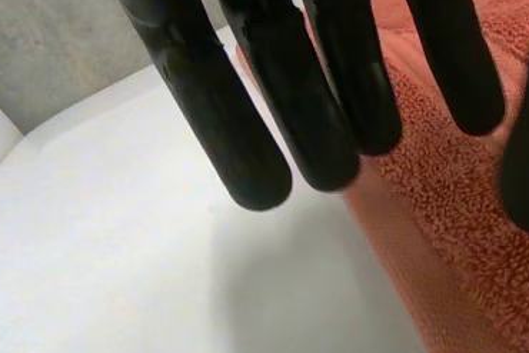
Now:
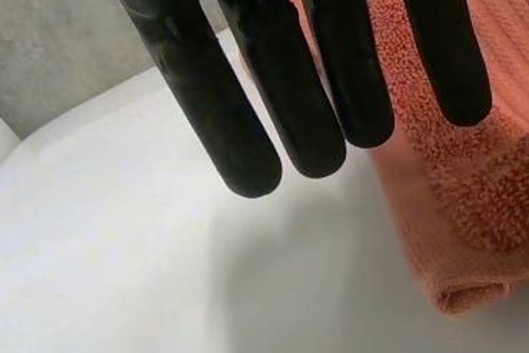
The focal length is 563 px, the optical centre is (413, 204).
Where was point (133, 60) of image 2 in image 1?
[134, 57]
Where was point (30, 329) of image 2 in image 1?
[41, 309]
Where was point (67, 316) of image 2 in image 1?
[75, 296]
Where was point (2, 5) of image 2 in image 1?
[5, 2]
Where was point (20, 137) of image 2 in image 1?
[23, 132]
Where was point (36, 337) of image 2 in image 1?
[46, 316]
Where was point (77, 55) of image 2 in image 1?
[79, 51]
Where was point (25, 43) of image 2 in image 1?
[27, 40]
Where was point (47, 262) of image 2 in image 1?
[54, 248]
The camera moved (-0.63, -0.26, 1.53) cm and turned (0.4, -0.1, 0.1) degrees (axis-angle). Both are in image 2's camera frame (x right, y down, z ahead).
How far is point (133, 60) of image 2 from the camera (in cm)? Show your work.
Same point in image 1: (134, 57)
Lens distortion: small
With the camera's turn undone = (134, 57) rotated by (-0.4, 0.1, -0.1) degrees = (135, 62)
Parallax in x = 135 − 133 = 2 px, too small to triangulate
Depth by eye ≈ 57.6 cm
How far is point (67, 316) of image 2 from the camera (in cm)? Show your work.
Same point in image 1: (75, 296)
Lens distortion: small
With the camera's turn undone = (75, 296) rotated by (-0.4, 0.1, -0.1) degrees = (76, 301)
Parallax in y = 301 − 316 = -15 px
Pixels from centre = 301 − 204 = 97 px
Depth = (focal length × move down − pixels from centre × move ahead) / parallax = (563 × (-0.26) − 97 × 1.53) / (-15) = (-146.38 − 148.41) / (-15) = -294.79 / (-15) = 19.7 cm
